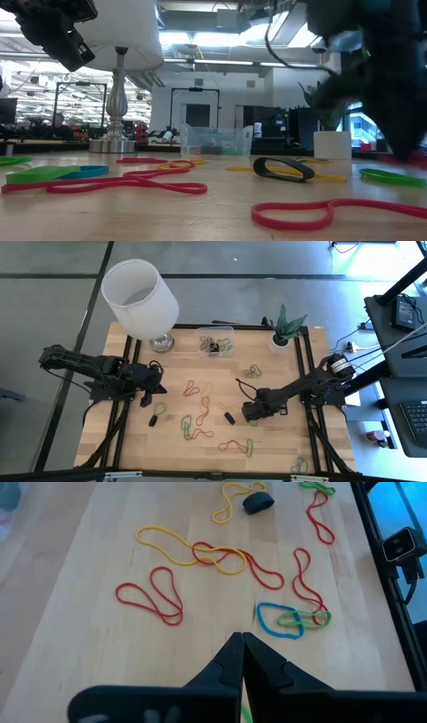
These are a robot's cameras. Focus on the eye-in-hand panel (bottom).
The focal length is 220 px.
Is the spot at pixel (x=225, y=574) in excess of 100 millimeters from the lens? yes
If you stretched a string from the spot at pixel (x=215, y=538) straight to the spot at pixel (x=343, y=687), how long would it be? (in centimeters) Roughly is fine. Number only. 26
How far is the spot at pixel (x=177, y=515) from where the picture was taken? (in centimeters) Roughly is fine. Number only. 32
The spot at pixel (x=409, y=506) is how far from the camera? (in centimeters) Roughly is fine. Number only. 209
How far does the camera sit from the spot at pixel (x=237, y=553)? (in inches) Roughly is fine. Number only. 12
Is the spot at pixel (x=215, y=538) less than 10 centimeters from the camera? no
